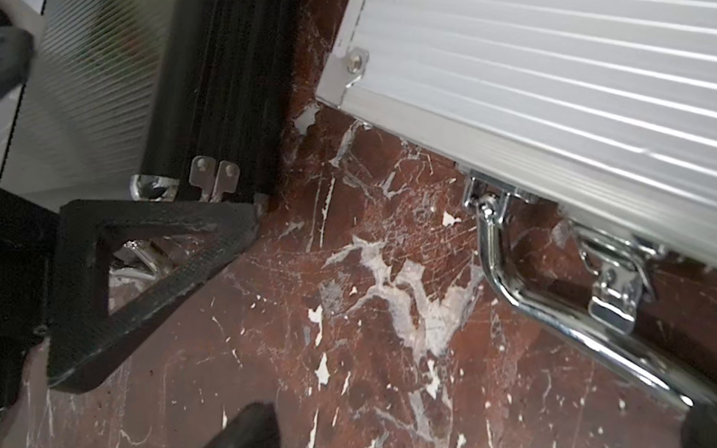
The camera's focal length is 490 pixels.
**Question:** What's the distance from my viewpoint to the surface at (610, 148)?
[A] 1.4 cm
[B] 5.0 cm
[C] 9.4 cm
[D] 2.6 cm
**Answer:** C

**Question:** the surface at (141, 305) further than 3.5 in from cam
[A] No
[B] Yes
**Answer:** B

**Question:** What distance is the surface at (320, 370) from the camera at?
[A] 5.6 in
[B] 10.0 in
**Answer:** B

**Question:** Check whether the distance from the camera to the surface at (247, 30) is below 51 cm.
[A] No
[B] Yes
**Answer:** B

